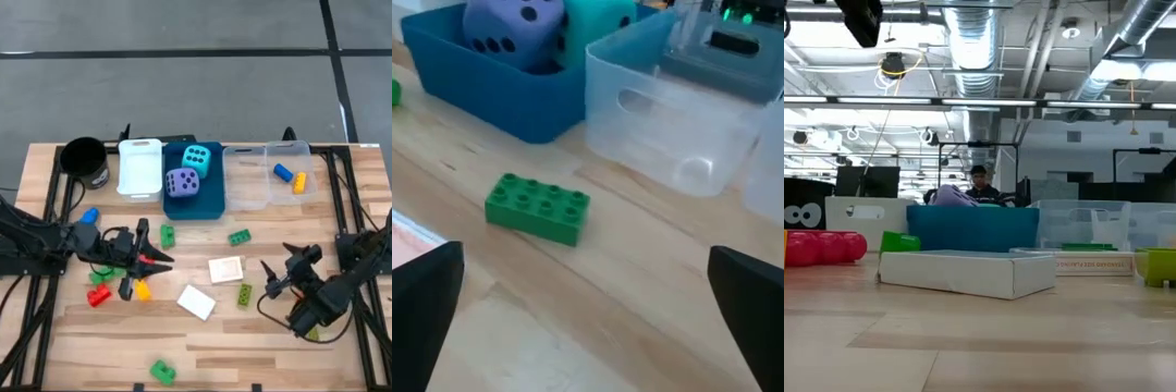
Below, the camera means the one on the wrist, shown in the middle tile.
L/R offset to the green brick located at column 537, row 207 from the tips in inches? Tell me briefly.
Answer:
About 1 inch left.
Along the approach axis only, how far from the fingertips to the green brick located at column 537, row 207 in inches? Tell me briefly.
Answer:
Something like 5 inches.
